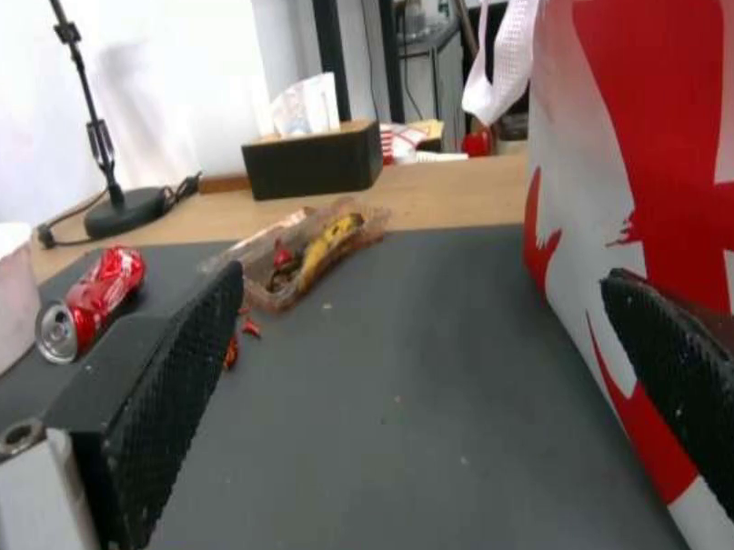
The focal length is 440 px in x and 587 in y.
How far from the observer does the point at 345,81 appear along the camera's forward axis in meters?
0.96

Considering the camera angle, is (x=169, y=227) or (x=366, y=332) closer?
(x=366, y=332)

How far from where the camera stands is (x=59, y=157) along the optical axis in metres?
1.06

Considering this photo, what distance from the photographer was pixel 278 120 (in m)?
0.77

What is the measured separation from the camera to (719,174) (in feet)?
0.51

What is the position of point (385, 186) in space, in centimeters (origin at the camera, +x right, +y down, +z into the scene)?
(3.1, -11.1, 73.8)

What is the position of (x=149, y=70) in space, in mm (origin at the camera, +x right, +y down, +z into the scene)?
(-446, -316, 909)

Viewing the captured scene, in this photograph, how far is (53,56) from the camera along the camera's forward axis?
37.95 inches

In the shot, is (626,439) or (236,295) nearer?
(236,295)

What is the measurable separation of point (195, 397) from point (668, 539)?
0.25m

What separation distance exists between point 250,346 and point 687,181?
14.84 inches

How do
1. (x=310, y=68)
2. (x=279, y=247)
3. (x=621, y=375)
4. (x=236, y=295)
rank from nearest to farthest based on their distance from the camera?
(x=236, y=295), (x=621, y=375), (x=279, y=247), (x=310, y=68)

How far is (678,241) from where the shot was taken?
0.596 ft

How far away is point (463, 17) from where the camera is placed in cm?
238.4

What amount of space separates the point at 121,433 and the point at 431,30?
198.3cm

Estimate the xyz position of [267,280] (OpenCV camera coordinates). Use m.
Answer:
(-0.115, 0.005, 0.519)

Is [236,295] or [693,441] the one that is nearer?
[693,441]

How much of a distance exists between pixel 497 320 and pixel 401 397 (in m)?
0.11

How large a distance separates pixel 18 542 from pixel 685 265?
218mm

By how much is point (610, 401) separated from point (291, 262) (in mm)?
359

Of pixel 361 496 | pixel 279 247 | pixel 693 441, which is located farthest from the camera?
pixel 279 247

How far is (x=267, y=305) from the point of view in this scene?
477 millimetres

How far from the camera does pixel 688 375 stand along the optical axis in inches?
3.53
